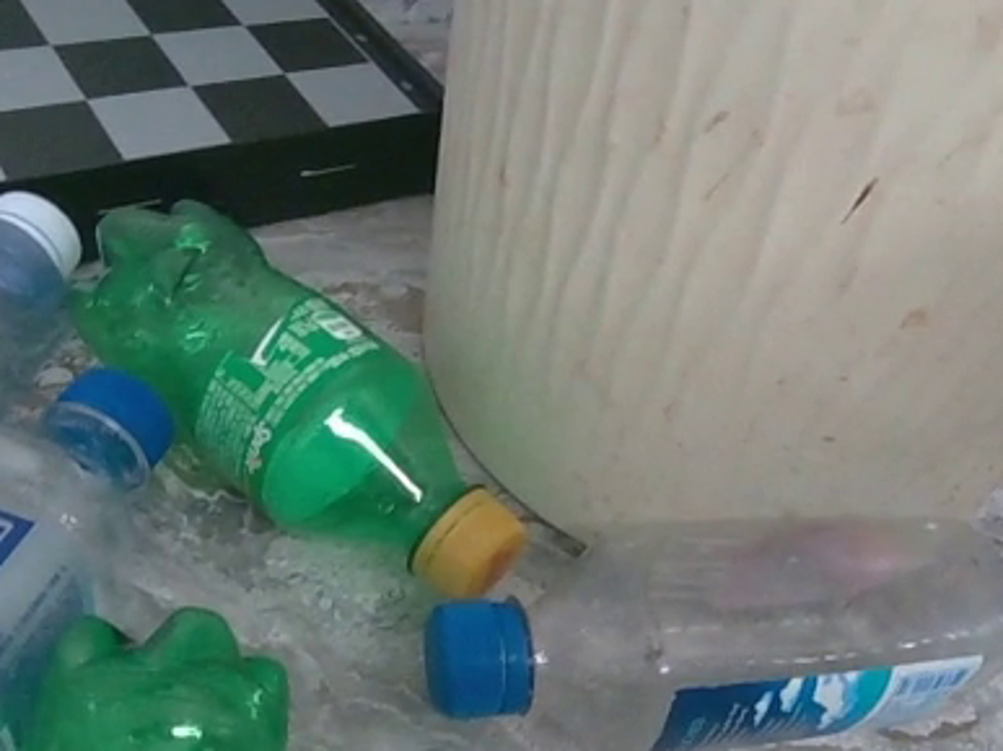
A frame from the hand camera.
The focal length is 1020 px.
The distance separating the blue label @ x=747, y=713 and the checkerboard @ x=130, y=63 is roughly 13.0 inches.
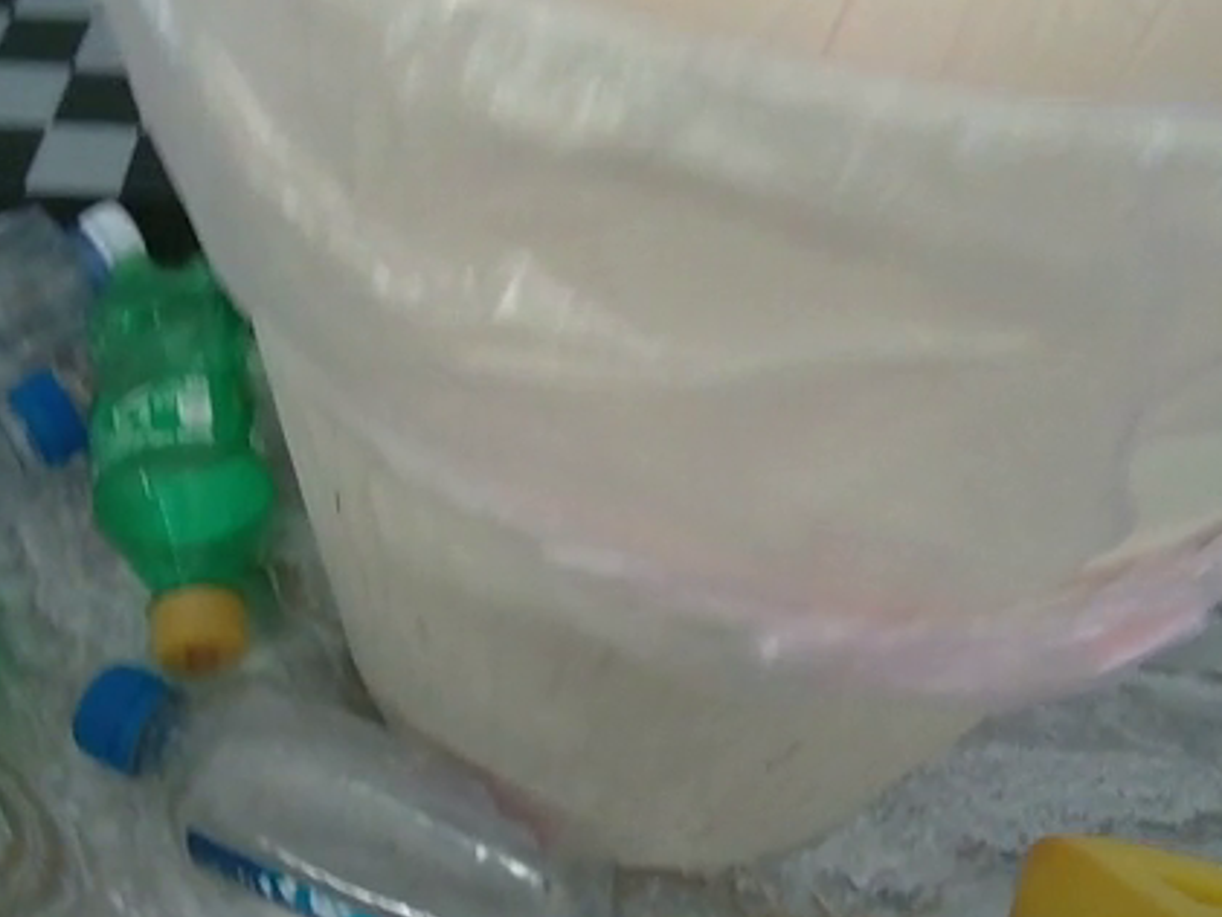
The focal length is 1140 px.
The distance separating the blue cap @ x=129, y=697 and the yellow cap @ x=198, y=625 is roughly 1.2 inches.
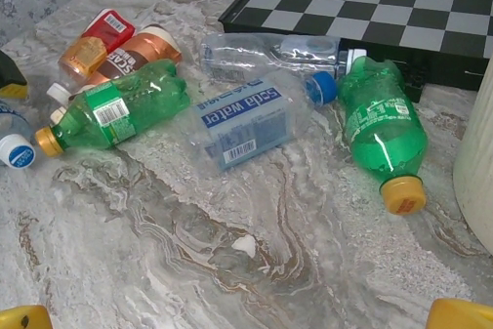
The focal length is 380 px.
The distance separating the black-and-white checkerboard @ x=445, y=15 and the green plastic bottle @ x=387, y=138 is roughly 8.7 inches.
